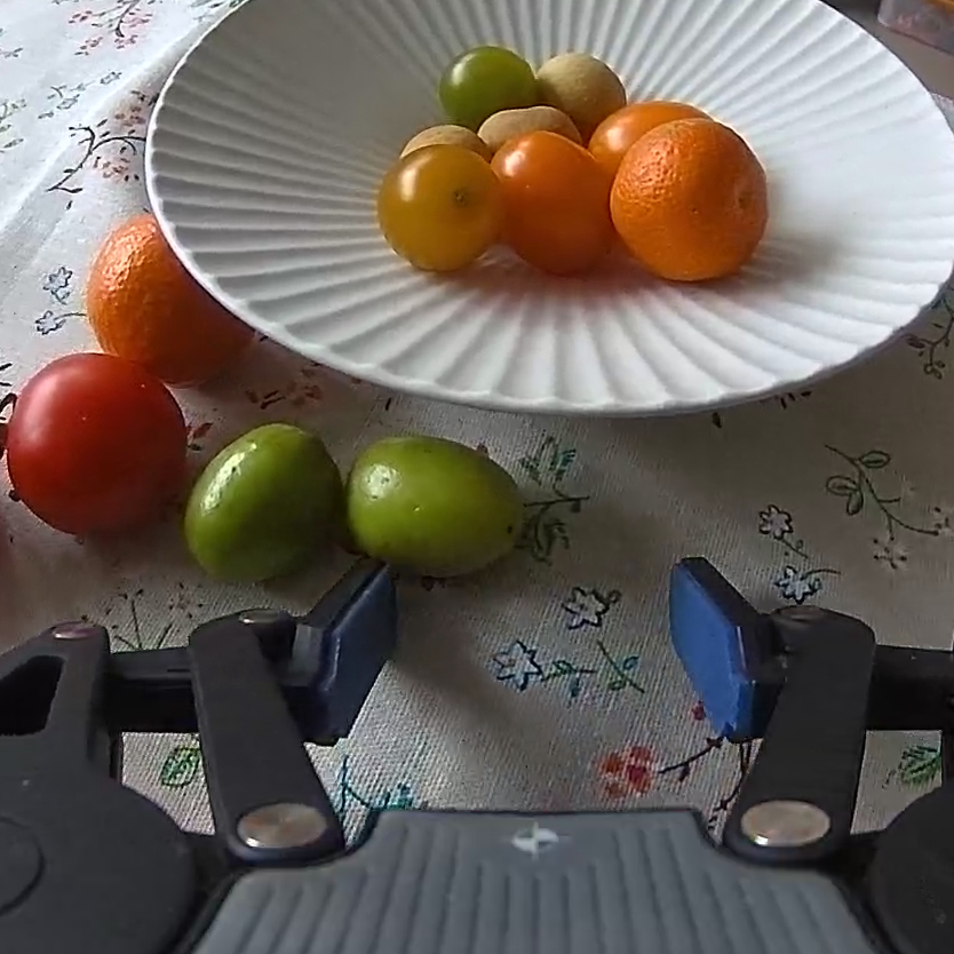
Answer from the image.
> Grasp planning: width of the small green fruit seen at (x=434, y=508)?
3.3 centimeters
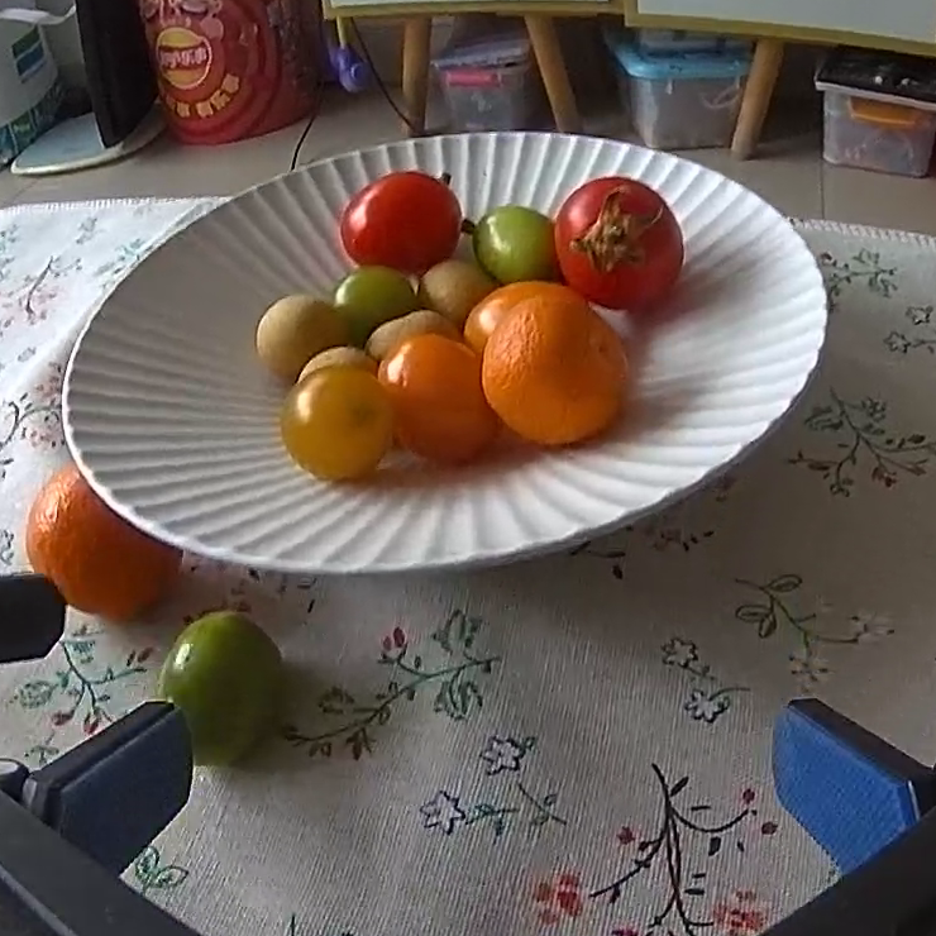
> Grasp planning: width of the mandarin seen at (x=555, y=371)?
3.4 centimeters
